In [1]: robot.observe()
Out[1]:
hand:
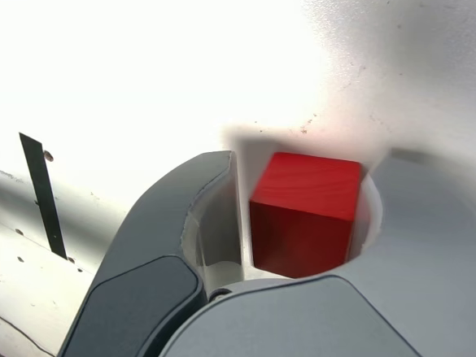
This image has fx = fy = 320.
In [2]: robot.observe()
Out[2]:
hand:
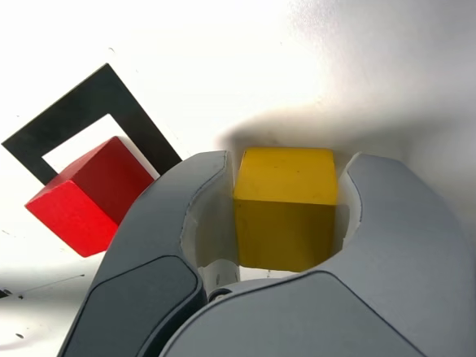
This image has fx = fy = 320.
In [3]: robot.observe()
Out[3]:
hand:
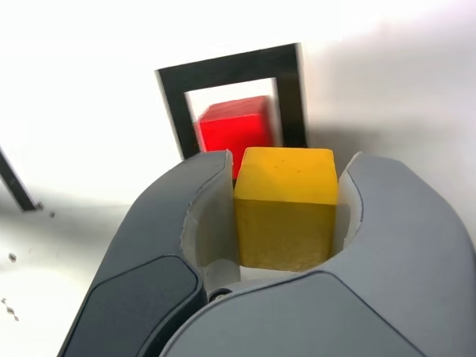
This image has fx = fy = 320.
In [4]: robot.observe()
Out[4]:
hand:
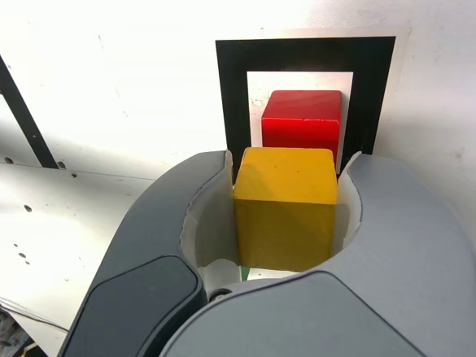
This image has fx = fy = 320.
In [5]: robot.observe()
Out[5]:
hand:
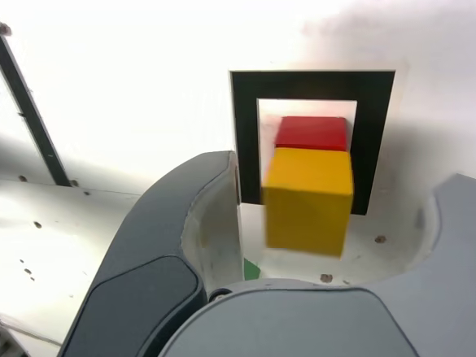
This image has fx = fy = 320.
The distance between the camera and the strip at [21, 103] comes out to 261 mm.
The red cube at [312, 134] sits 184 mm from the camera.
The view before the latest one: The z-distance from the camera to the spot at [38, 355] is 2698 mm.
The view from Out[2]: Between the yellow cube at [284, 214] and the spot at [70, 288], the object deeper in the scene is the spot at [70, 288].
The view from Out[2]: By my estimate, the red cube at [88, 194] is 137 mm from the camera.
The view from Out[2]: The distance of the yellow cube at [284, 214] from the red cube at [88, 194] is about 85 mm.
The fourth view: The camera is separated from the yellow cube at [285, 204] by 116 mm.
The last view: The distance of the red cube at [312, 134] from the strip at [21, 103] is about 240 mm.
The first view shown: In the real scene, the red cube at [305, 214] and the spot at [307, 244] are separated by 14 mm, point to point.
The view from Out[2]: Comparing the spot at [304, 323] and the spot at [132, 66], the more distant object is the spot at [132, 66].
